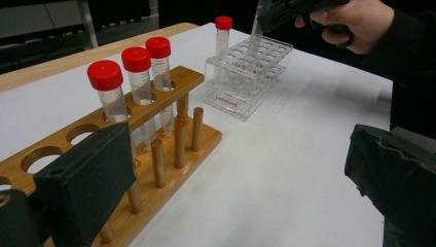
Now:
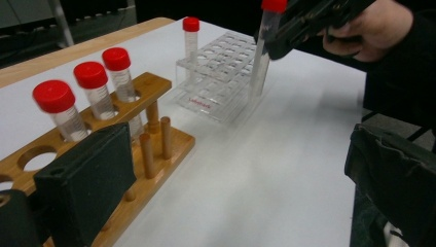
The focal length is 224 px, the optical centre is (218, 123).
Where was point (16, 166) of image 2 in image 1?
[65, 140]
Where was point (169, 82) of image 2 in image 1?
[201, 76]
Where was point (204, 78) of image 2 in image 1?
[231, 77]
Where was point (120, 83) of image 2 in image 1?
[159, 72]
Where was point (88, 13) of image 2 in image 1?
[113, 21]
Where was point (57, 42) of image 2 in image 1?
[82, 46]
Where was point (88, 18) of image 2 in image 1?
[113, 25]
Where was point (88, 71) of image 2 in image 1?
[135, 55]
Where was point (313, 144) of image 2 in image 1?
[340, 146]
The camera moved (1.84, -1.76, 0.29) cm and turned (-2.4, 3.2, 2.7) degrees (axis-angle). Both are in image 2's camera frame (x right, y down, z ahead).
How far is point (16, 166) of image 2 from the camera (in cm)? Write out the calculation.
Same point in image 1: (65, 140)
Lens distortion: small
Without the rotation = (65, 140) rotated by (2.4, -3.2, -2.7) degrees = (47, 139)
Shift in x = 47 − 16 = 31 px
Pixels from centre = 47 − 218 = -171 px
Depth = (focal length × move right − pixels from centre × move ahead) ÷ shift = (224 × 1.84 − (-171) × 0.29) ÷ 31 = (412.16 − (-49.59)) ÷ 31 = 461.75 ÷ 31 = 14.9 cm
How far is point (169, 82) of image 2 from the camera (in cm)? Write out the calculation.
Same point in image 1: (201, 76)
Lens distortion: small
Without the rotation = (201, 76) rotated by (2.4, -3.2, -2.7) degrees = (186, 67)
Shift in x = 186 − 169 = 17 px
Pixels from centre = 186 − 218 = -32 px
Depth = (focal length × move right − pixels from centre × move ahead) ÷ shift = (224 × 1.84 − (-32) × 0.29) ÷ 17 = (412.16 − (-9.28)) ÷ 17 = 421.44 ÷ 17 = 24.8 cm
